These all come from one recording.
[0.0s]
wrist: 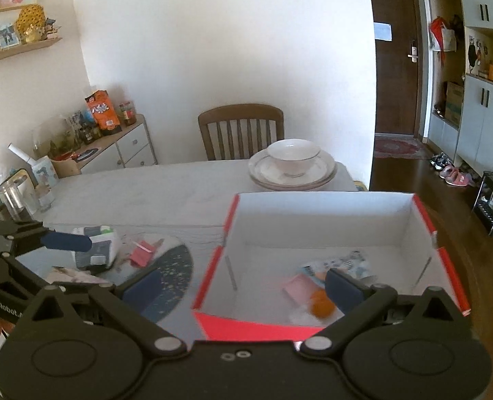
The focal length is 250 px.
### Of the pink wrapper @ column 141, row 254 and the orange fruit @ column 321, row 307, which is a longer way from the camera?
Farther: the pink wrapper

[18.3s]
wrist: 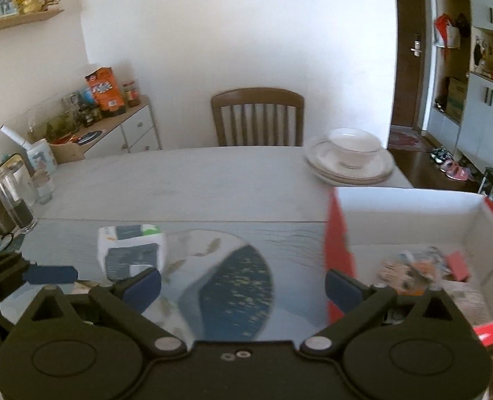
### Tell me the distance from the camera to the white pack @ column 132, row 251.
It's 34.4 cm away.

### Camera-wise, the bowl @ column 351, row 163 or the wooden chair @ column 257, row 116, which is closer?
The bowl, by the look of it.

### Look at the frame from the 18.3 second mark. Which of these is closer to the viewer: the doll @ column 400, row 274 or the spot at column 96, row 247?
Pretty sure it's the doll @ column 400, row 274.

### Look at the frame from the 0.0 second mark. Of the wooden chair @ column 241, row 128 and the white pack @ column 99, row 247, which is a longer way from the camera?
It would be the wooden chair.

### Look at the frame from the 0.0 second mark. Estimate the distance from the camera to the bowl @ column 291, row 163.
That's 51.2 cm.

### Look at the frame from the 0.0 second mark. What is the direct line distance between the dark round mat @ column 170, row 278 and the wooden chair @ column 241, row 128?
It comes to 104.5 cm.

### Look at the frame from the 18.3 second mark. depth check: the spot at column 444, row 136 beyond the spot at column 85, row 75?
Yep.

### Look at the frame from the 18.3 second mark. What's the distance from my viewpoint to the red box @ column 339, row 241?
Somewhere near 27.6 cm.

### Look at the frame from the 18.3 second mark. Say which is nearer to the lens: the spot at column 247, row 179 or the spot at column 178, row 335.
the spot at column 178, row 335

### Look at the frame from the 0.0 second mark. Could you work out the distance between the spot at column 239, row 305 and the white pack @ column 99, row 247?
It's about 28.7 cm.

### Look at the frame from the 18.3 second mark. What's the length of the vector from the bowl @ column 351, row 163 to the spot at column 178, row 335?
Just about 43.5 cm.

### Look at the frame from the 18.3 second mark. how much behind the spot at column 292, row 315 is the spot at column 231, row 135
By about 100.4 cm.

